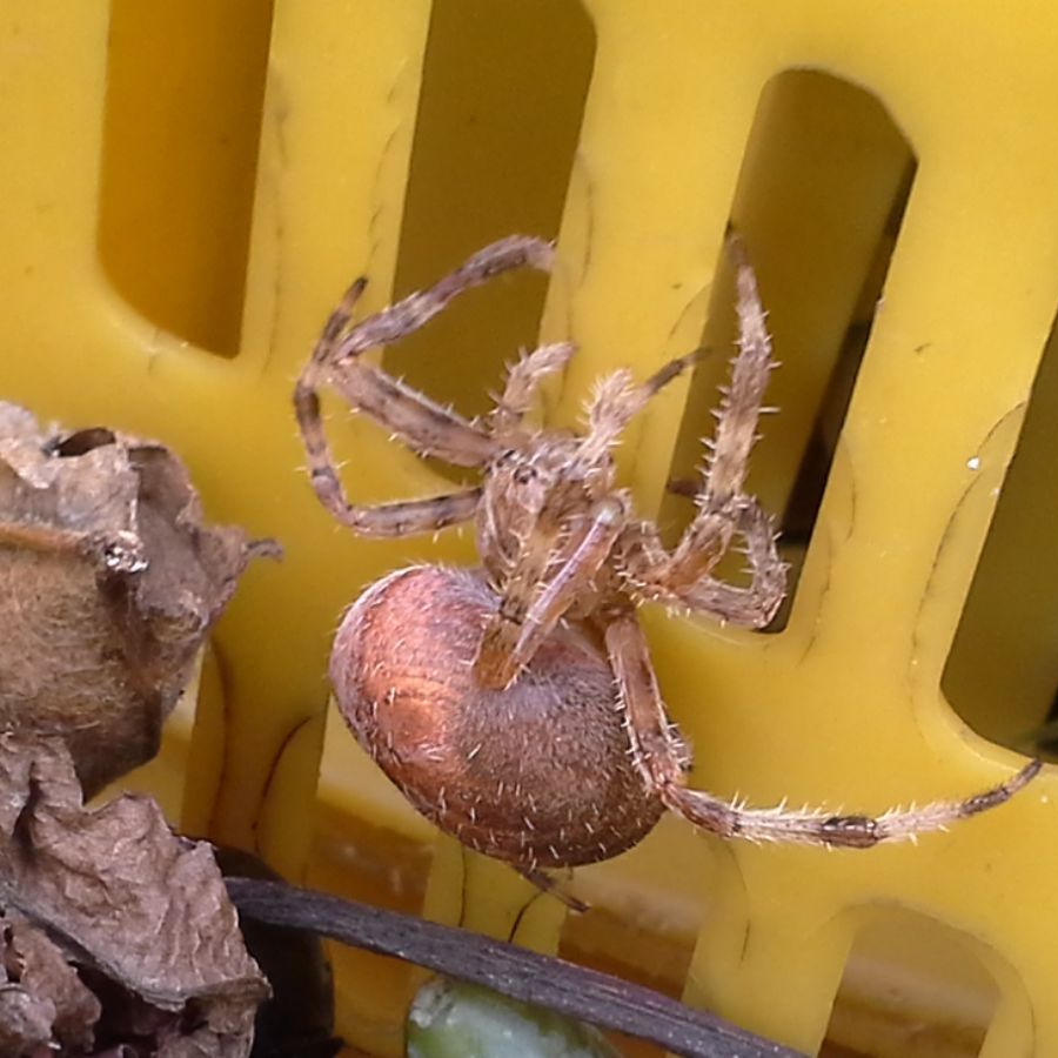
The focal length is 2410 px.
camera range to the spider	72 millimetres.
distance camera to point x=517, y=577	72 millimetres.
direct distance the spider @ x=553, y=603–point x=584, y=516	3 millimetres.
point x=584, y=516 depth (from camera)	72 millimetres.
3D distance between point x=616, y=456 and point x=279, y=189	13 millimetres.
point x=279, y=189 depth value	73 millimetres.
